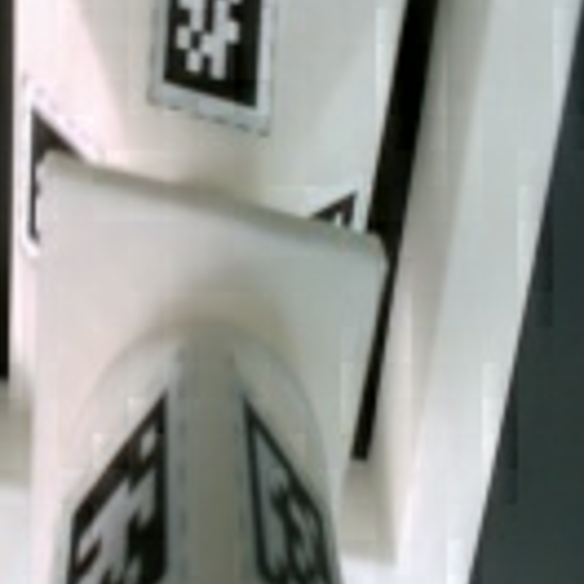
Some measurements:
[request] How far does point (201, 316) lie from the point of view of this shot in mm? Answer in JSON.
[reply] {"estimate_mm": 113}
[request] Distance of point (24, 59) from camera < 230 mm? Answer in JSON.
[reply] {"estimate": true}
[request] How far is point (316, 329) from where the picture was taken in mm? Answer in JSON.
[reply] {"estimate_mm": 116}
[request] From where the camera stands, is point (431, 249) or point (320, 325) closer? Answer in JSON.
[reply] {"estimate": "point (320, 325)"}
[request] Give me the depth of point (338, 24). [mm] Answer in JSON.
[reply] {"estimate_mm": 152}
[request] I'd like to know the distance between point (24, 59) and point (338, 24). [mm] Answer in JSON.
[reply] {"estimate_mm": 67}
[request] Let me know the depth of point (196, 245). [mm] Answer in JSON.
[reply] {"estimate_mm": 111}
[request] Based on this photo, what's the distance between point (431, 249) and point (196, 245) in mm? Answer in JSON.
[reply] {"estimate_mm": 82}
